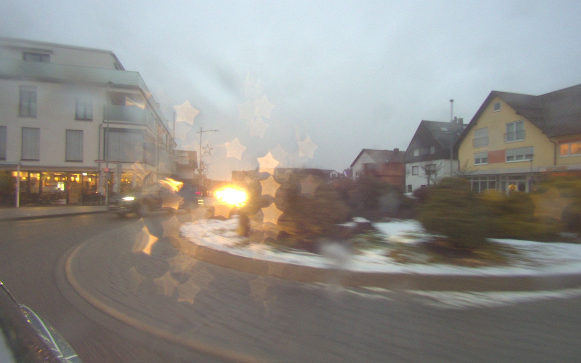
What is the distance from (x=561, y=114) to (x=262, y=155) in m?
36.1

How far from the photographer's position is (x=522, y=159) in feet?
103

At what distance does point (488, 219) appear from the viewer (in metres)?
4.61

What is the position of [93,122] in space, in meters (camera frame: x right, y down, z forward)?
(-15.29, -4.44, 23.95)

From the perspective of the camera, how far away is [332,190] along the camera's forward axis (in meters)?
6.89

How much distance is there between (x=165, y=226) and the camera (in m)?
10.7

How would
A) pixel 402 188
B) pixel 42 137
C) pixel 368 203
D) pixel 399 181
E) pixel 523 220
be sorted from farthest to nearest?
pixel 42 137
pixel 399 181
pixel 402 188
pixel 368 203
pixel 523 220

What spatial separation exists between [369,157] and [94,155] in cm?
4853

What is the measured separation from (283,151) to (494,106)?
37640 millimetres

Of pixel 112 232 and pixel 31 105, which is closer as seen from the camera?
pixel 112 232

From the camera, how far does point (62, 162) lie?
76.5ft

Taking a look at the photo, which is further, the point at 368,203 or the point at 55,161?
the point at 55,161

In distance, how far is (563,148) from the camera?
2786 cm

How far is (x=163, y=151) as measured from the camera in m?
37.1

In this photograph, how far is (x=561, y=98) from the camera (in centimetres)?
3185

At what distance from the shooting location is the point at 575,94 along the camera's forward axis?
30.8m

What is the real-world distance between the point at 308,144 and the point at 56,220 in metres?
13.2

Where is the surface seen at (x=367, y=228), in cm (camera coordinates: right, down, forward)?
(176, 102, 653)

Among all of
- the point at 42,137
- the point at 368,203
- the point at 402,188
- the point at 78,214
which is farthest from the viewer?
the point at 42,137

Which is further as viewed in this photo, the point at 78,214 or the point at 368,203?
the point at 78,214

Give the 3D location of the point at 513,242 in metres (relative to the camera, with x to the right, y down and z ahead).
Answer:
(4.06, 1.07, 5.39)

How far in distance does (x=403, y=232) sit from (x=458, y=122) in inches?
1966

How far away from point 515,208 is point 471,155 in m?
36.5
